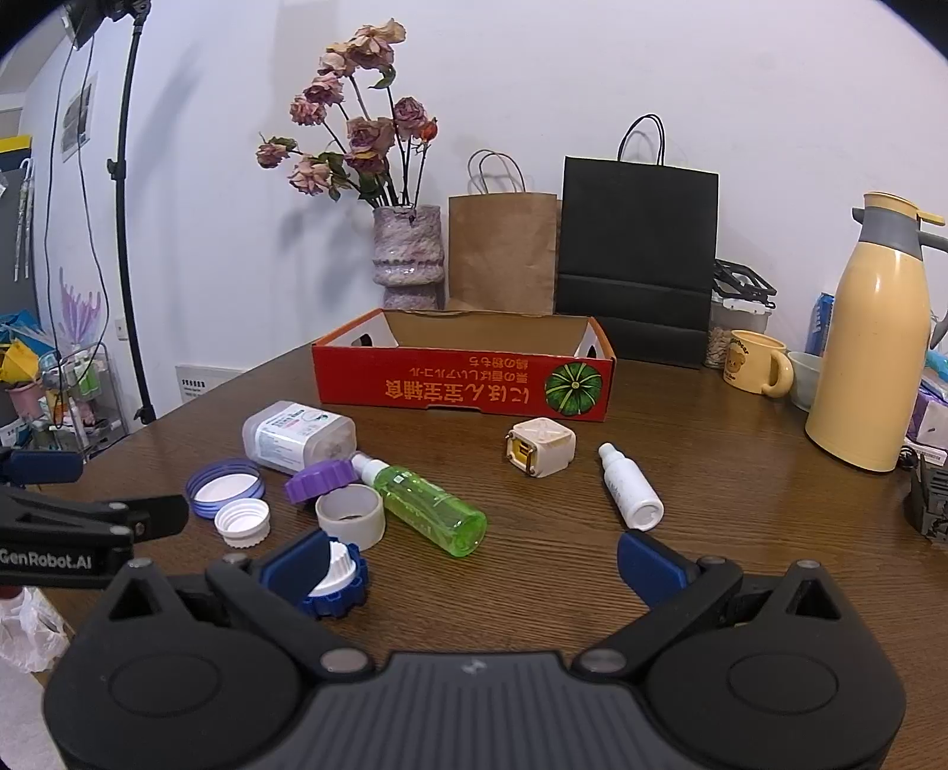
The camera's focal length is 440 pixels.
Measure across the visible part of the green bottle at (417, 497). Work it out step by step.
Actual span ≈ 3.1 cm
Opposite edges: (404, 521), (427, 481)
Span in the image = √((427 - 404)² + (521 - 481)²) = 46 px
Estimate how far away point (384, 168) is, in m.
0.63
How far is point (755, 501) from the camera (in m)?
0.32
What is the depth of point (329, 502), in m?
0.29
